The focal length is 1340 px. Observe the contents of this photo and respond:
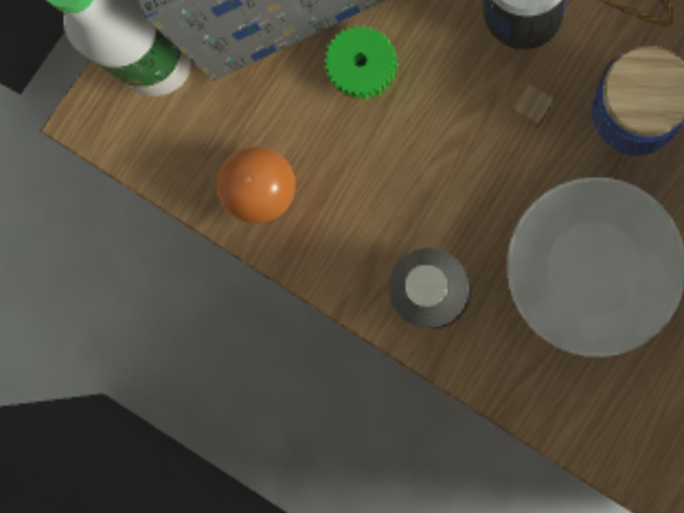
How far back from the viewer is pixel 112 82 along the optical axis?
1.121 metres

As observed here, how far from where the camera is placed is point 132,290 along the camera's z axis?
1900 mm

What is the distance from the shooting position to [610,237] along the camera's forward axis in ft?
3.486

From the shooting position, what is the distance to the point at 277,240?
3.601ft

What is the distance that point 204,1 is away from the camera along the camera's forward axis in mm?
917

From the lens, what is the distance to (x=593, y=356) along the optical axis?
1.026 metres

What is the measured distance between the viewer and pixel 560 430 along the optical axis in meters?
1.061
